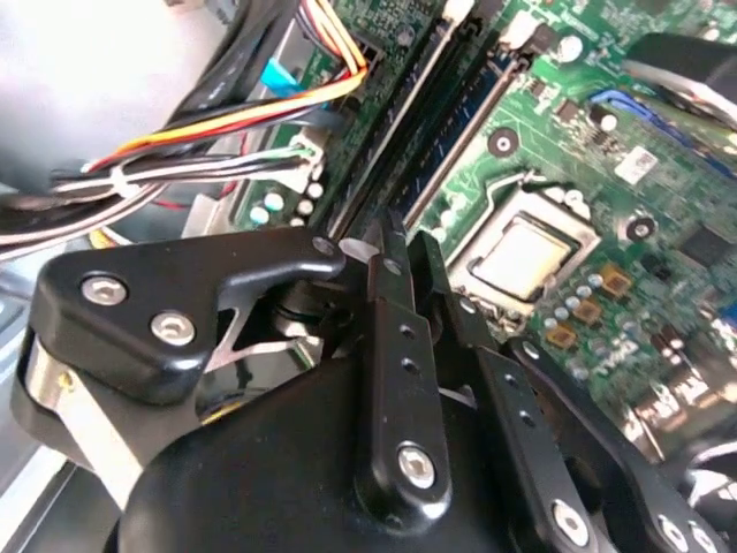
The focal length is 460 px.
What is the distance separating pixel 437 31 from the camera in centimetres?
14.5

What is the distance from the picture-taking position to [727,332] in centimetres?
22.0

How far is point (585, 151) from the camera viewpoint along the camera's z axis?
180 mm

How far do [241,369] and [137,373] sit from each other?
21.1 cm

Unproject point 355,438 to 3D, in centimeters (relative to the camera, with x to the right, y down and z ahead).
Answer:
(-0.2, 2.7, 7.4)

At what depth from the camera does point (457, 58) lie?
155mm

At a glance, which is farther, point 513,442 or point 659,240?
point 659,240

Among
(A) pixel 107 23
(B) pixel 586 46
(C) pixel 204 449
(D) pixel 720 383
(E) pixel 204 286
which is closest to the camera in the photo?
(C) pixel 204 449

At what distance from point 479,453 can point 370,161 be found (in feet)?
0.39

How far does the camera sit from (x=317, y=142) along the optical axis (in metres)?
0.16

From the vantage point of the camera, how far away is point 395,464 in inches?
2.50

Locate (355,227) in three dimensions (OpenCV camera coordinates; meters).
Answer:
(-0.005, -0.019, 0.194)

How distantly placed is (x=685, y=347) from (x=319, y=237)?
21.0cm

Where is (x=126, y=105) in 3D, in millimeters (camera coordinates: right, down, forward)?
(-105, -73, 197)

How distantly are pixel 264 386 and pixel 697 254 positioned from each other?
0.24 meters

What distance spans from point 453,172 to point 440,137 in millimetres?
24

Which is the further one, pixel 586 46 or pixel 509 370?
pixel 586 46

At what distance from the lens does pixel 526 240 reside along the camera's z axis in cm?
19.7

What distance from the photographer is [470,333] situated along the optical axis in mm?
115

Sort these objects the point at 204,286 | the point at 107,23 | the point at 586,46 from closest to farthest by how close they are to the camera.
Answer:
the point at 204,286
the point at 586,46
the point at 107,23

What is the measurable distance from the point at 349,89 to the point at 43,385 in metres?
0.11

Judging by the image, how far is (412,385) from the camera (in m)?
0.08

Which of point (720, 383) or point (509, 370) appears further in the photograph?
point (720, 383)
